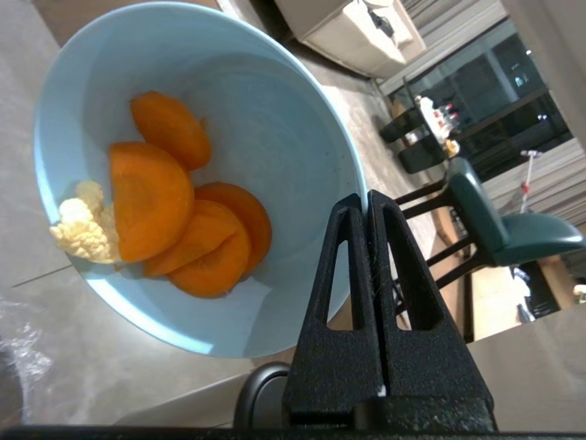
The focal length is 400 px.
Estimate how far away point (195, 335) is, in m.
0.148
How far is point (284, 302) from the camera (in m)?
0.158
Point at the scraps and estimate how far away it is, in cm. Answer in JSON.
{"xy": [179, 201], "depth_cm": 14.2}
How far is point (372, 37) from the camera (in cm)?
265.5
